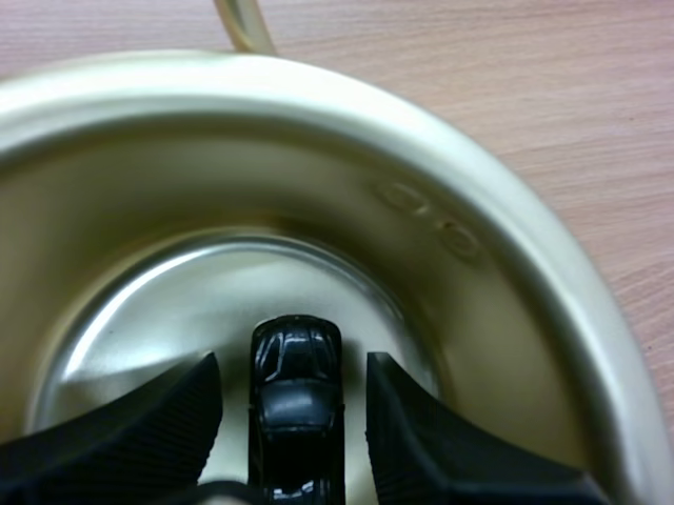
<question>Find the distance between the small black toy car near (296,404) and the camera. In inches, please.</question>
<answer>roughly 3.9 inches</answer>
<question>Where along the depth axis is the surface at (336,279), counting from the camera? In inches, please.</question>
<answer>roughly 5.3 inches</answer>
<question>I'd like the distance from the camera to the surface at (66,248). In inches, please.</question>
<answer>roughly 4.1 inches</answer>
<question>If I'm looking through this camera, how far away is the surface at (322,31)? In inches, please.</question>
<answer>roughly 5.8 inches</answer>
